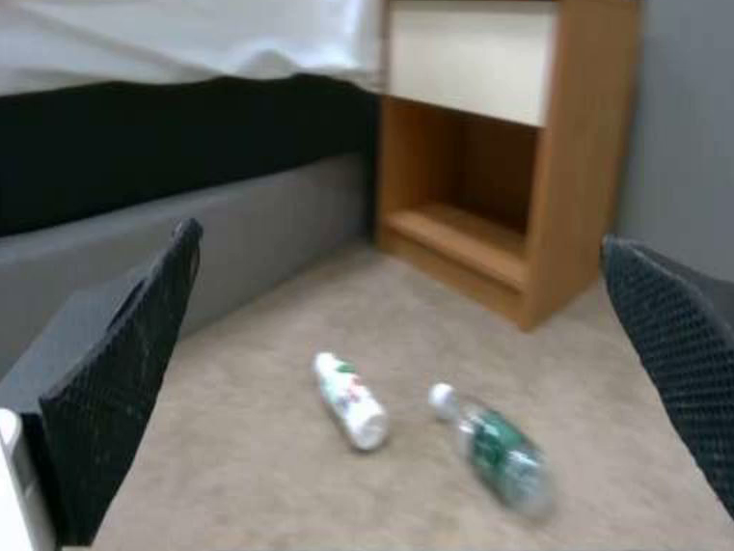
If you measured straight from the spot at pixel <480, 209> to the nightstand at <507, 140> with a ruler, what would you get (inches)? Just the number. 5.5
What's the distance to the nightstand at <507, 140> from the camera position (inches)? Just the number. 44.2
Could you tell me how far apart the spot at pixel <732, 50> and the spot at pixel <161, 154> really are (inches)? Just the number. 39.7
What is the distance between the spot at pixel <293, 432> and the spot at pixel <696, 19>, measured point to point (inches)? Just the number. 36.4
